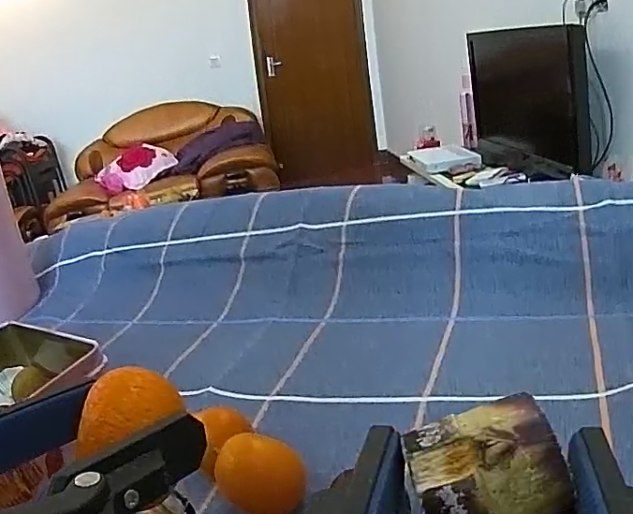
Which has the larger distance to the camera, the point at (550, 80) or the point at (209, 141)? Answer: The point at (209, 141)
How far is the point at (209, 141) from the point at (550, 80)? A rough figure will do. Answer: 2.6 metres
I need to know which is nearer the camera, the point at (387, 433) or the point at (357, 247). Answer: The point at (387, 433)
How far back from the lens is the point at (440, 154)? A rough figure will do. Answer: 2.3 metres
